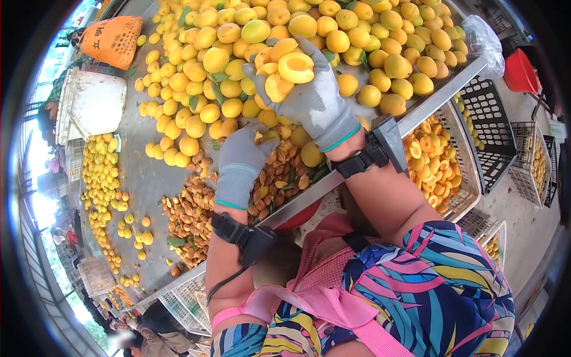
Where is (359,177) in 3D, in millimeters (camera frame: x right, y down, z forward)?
(86, -9, 228)

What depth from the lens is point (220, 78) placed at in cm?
28.9

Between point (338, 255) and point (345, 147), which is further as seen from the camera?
point (338, 255)

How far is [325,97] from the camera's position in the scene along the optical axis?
0.198m

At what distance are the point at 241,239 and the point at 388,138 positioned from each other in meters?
0.242

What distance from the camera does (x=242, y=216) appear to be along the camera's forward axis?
26.9 centimetres

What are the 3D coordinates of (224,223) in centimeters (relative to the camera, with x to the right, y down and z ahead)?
(-9.8, 5.6, 24.5)

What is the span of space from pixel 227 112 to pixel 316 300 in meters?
0.375

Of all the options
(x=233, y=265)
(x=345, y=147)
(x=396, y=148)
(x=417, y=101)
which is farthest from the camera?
(x=417, y=101)

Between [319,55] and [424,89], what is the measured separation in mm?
229

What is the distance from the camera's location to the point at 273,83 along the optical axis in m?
0.205

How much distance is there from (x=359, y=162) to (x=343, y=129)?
0.148 feet

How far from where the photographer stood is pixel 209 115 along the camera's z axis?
340 millimetres

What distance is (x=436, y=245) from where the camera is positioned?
160 millimetres

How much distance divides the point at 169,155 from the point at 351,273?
0.467 m

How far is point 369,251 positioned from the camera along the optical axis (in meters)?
0.254

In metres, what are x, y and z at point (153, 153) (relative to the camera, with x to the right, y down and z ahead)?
(-0.389, -0.087, 0.392)

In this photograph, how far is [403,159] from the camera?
7.51 inches

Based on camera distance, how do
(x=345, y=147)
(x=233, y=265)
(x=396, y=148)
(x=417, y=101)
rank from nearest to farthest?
(x=396, y=148) → (x=345, y=147) → (x=233, y=265) → (x=417, y=101)

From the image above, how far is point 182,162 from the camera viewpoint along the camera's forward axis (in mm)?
389

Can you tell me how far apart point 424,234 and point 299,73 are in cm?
25.6

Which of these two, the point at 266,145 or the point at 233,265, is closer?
the point at 233,265

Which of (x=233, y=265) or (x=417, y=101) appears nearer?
(x=233, y=265)
